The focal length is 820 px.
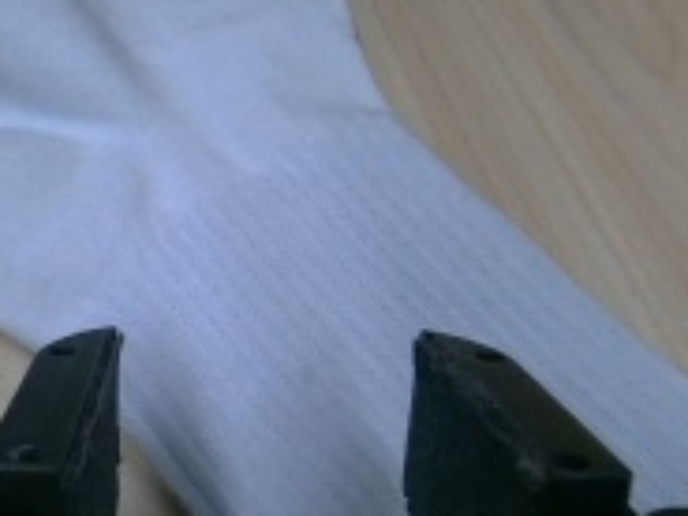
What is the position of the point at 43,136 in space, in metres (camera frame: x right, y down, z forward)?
(-0.054, -0.022, 0.142)

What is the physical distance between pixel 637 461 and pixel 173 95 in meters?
0.099

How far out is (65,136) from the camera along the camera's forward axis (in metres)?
0.143

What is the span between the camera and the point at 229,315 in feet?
0.430

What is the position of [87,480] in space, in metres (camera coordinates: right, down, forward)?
(-0.024, 0.021, 0.071)

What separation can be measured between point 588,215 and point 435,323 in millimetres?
36

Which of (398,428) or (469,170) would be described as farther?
(469,170)

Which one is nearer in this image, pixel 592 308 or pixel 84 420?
pixel 84 420

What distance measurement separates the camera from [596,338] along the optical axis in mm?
140

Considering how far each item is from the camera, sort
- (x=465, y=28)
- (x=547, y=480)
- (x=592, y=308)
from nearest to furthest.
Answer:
(x=547, y=480) < (x=592, y=308) < (x=465, y=28)

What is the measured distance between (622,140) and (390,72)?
43mm

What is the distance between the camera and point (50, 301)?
0.416 feet

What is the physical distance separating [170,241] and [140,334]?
0.018 m

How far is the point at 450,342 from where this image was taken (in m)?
0.096

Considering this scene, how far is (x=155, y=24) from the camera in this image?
159 millimetres

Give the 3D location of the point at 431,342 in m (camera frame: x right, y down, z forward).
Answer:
(0.010, 0.010, 0.096)

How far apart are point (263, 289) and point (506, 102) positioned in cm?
6.1

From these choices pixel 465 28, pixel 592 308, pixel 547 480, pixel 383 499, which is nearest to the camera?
pixel 547 480

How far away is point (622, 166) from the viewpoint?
15.8 cm

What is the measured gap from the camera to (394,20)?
0.168 m

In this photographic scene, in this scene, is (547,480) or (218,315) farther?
(218,315)

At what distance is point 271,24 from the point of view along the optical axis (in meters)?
0.163

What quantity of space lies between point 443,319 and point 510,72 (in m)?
0.055
